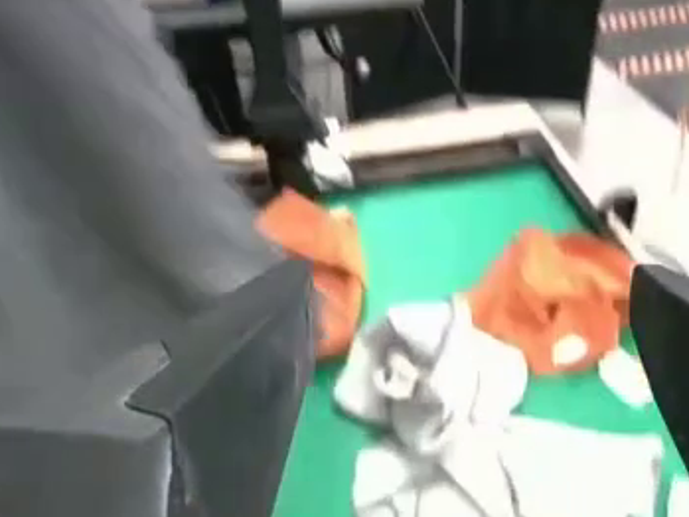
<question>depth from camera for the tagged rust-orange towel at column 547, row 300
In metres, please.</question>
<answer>Close to 0.647 m.</answer>
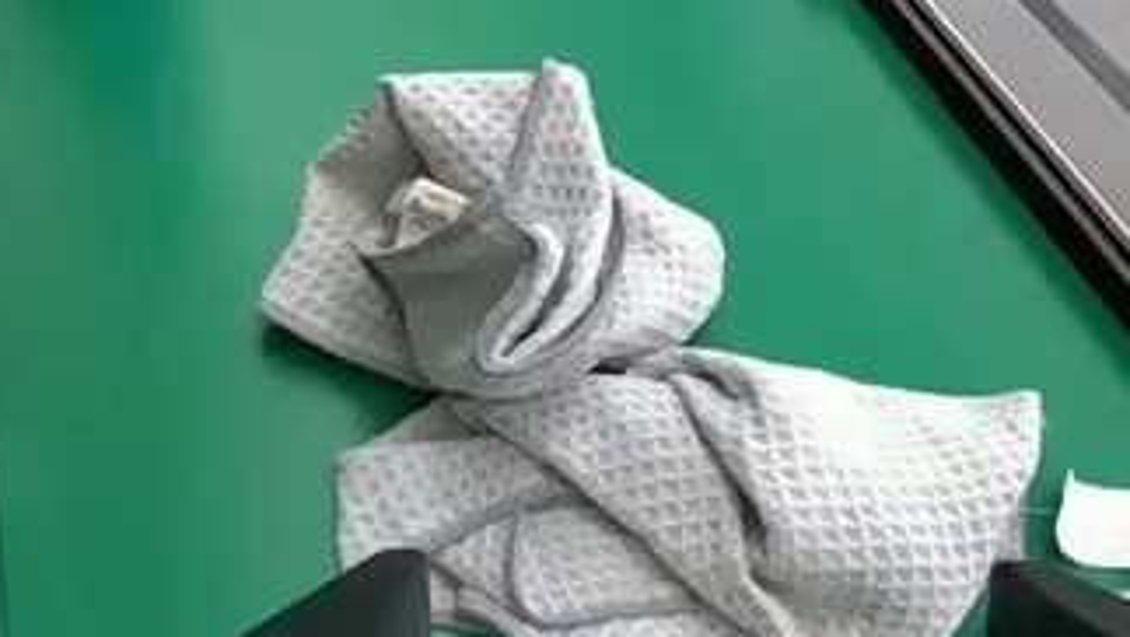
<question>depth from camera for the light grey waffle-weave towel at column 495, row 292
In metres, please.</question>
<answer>Close to 0.367 m.</answer>
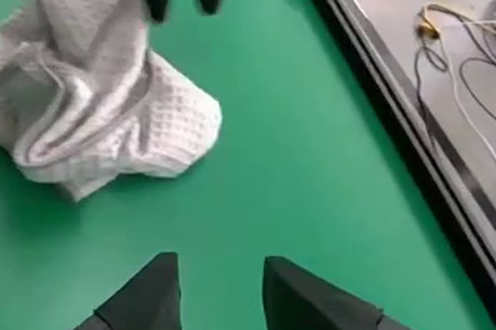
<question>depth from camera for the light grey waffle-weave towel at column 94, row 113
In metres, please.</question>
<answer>Close to 0.257 m.</answer>
